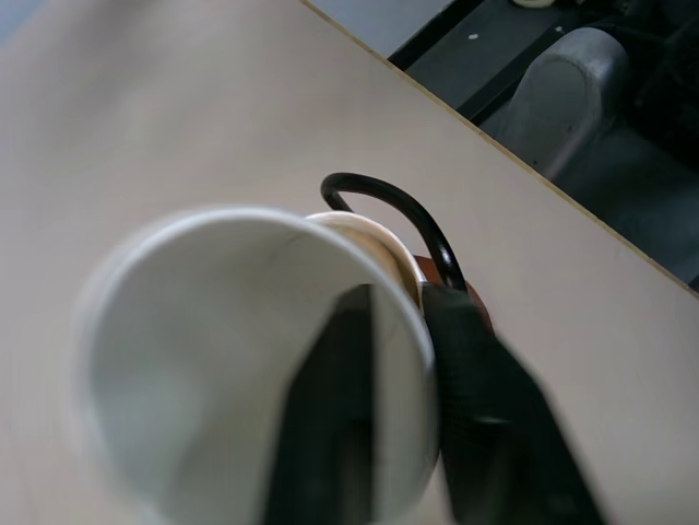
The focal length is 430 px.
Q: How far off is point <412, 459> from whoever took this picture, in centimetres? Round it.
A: 7 cm
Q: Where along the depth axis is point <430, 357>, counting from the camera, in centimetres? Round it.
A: 7 cm
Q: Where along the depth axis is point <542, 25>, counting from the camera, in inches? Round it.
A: 38 in
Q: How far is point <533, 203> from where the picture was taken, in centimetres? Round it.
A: 25 cm
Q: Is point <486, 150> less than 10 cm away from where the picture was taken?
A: No
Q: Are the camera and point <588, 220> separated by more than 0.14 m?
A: Yes
